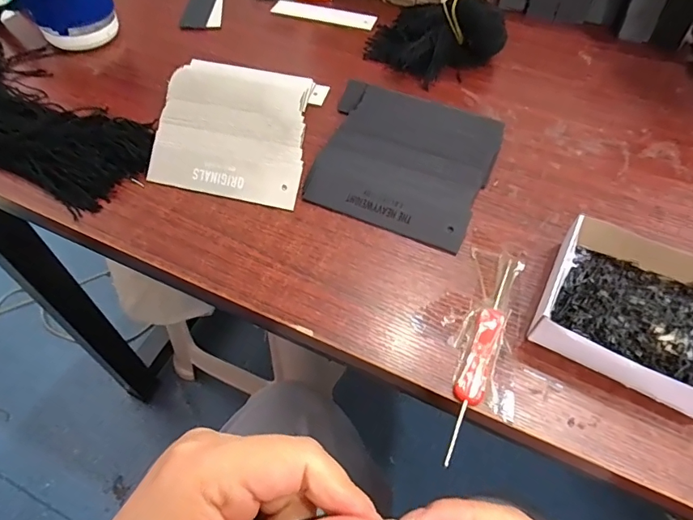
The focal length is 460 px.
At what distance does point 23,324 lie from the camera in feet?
3.54

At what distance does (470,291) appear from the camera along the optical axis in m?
0.32

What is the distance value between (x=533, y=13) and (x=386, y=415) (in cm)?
76.9

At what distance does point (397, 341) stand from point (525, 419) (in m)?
0.08

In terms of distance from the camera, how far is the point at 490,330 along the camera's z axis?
11.55 inches

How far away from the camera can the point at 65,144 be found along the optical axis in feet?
1.17

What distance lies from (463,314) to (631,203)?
183 millimetres

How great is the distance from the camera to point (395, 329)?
294 mm

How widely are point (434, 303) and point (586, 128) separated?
0.843 ft

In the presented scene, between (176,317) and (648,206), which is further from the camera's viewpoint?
(176,317)

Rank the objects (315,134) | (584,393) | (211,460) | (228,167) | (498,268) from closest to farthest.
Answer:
(211,460) < (584,393) < (498,268) < (228,167) < (315,134)

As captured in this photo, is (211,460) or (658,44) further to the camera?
(658,44)

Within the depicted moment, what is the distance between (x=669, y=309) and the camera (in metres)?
0.31

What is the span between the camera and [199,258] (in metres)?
0.32

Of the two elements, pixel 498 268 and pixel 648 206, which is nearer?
pixel 498 268

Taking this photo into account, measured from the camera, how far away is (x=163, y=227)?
13.24 inches

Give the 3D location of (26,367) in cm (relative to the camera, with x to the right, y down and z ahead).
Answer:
(-75.0, 25.2, 102.8)

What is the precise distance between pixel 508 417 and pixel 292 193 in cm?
21.6

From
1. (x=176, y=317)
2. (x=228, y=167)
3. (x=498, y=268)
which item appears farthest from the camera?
(x=176, y=317)

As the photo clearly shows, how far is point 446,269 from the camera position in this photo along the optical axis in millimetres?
325

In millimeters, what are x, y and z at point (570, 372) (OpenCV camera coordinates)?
(135, 68, 283)

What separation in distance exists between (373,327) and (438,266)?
0.07 meters

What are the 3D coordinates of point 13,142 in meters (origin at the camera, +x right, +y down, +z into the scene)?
(-0.270, -0.095, 0.355)
